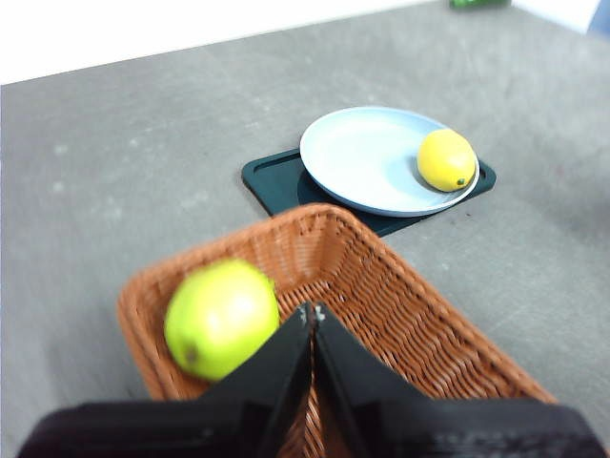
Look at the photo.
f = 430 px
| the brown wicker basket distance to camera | 38.3 centimeters. |
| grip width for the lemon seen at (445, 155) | 6.5 centimeters. |
